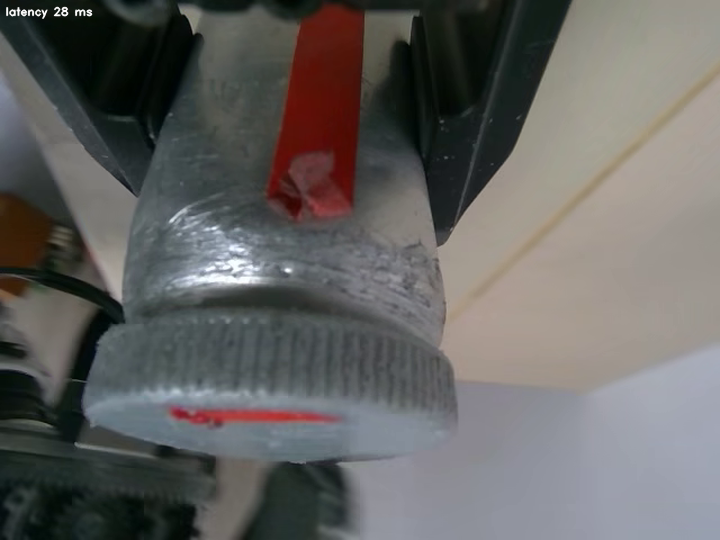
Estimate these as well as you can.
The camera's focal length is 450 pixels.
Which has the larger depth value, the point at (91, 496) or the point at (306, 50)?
the point at (91, 496)

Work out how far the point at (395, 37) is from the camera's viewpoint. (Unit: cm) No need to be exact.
approximately 7 centimetres

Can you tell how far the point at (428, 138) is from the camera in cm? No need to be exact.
approximately 6 centimetres

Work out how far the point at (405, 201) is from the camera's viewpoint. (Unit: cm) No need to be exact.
approximately 6 centimetres

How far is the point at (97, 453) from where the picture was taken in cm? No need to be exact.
approximately 10 centimetres

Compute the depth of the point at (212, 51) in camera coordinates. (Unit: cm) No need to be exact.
approximately 6 centimetres

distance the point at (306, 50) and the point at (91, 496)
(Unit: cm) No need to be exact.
approximately 10 centimetres

